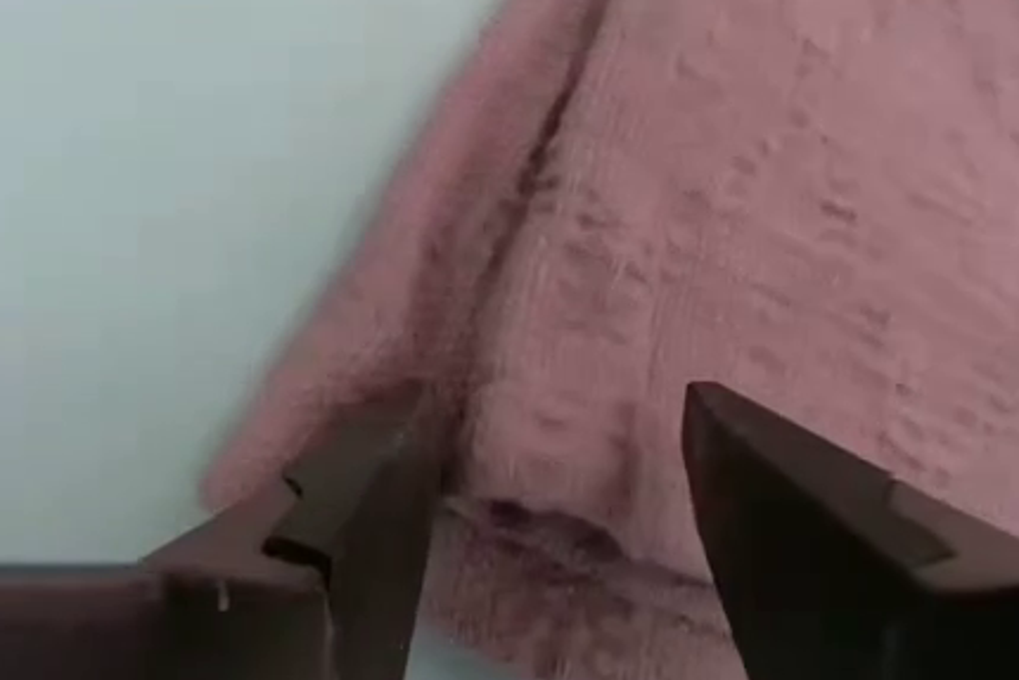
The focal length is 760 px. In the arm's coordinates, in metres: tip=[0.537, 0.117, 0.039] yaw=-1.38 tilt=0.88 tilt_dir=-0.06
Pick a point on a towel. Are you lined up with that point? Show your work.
Towel: at (818, 169)
Spot straight below the gripper: (547, 419)
Error right in the picture ≈ 0.062 m
Error up in the picture ≈ 0.059 m
Picture right, in the arm's axes = (cos(yaw), sin(yaw)) = (cos(-1.38), sin(-1.38)) = (0.190, -0.982)
Picture up, in the arm's axes = (-sin(yaw), cos(yaw)) = (0.982, 0.190)
Move = error right * picture right + error up * picture up = 0.062 * (0.190, -0.982) + 0.059 * (0.982, 0.190) = (0.070, -0.050) m
Target = tip + move = (0.537, 0.117) + (0.070, -0.050) = (0.607, 0.067) m
Length of the move = sqrt(0.070^2 + (-0.050)^2) = 0.086 m
Lined up (within 0.02 m)? 0.086 >= 0.02, so no
